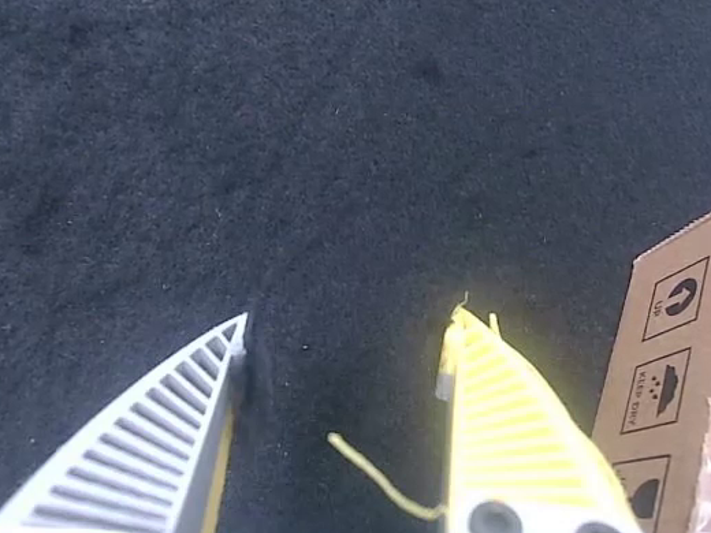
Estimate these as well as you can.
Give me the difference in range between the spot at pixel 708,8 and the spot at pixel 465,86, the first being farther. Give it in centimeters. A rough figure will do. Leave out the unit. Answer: 7
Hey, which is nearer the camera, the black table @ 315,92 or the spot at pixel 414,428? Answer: spot at pixel 414,428
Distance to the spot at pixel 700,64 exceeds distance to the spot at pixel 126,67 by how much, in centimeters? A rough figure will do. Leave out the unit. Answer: 9
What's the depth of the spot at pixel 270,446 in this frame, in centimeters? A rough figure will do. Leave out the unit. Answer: 18
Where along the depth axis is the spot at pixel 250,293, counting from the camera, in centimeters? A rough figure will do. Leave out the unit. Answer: 19
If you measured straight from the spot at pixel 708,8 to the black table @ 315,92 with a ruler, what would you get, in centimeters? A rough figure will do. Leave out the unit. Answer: 22
